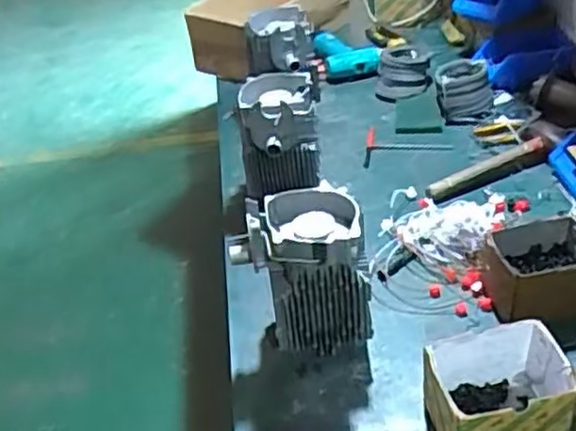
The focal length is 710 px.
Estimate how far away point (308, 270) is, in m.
0.84
